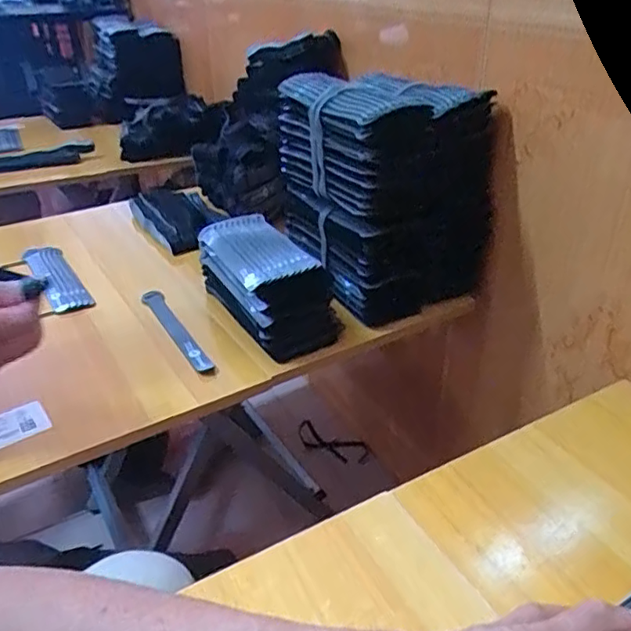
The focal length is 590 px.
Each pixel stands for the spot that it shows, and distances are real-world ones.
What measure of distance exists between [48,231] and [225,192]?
0.321m

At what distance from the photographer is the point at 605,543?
0.453 meters

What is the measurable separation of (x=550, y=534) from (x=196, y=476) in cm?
76.0

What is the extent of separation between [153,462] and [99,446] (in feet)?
1.891

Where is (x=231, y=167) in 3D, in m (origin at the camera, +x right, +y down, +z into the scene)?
(-0.133, -0.233, 0.935)

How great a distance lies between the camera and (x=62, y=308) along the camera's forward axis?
29.00 inches

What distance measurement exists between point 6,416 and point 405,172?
1.540 feet

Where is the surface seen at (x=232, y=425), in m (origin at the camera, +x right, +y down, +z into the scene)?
(-0.150, 0.198, 1.067)

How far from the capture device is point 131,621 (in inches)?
10.04

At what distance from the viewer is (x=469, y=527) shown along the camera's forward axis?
45.9cm

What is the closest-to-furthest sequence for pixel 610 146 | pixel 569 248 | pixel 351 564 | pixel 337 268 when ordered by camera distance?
1. pixel 351 564
2. pixel 610 146
3. pixel 569 248
4. pixel 337 268

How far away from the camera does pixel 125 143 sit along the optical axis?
130.4 cm

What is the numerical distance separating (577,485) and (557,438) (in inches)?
1.92

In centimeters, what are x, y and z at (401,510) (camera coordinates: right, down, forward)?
(6.7, 15.4, 46.5)

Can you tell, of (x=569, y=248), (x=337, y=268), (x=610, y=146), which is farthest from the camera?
(x=337, y=268)

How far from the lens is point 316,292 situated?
630 millimetres

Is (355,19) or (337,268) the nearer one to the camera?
(337,268)

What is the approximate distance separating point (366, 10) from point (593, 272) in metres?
0.944

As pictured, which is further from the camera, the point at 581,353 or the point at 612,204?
the point at 581,353

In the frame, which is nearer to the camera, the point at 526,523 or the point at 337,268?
the point at 526,523

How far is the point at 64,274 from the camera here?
2.646 feet

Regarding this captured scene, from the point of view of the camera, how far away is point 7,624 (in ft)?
0.821

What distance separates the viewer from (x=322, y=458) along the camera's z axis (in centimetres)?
124.2
